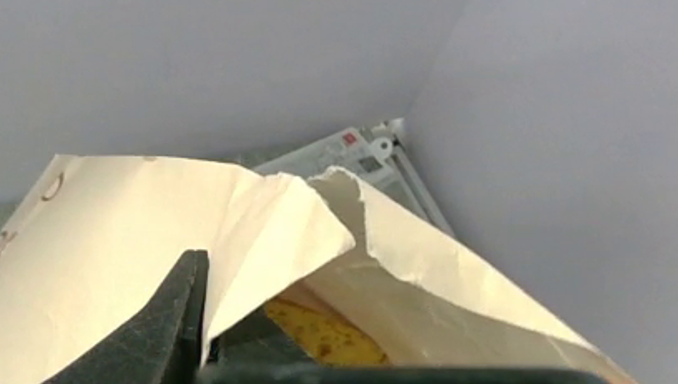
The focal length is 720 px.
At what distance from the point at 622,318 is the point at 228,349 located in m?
0.630

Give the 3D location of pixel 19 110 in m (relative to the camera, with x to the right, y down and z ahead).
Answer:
(-0.267, -0.068, 0.571)

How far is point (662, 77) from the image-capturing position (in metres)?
0.576

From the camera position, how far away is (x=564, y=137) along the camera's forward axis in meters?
0.670

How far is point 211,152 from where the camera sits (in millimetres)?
744

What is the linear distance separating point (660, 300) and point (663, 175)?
104 millimetres

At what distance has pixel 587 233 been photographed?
2.207 ft

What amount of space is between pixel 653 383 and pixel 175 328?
631 millimetres

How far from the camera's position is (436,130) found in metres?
0.823

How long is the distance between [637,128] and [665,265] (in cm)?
11.1

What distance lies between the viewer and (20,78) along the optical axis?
1.788 feet

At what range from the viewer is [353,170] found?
79.0 centimetres

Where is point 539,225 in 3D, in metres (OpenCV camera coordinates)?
(0.187, 0.031, 0.721)

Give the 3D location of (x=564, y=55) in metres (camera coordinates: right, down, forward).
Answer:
(0.191, -0.118, 0.650)

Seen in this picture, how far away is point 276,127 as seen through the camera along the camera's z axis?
76.4cm

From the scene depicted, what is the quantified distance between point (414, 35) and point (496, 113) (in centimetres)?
11.2

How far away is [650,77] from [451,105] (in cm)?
23.8

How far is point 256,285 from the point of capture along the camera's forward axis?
4.35 inches
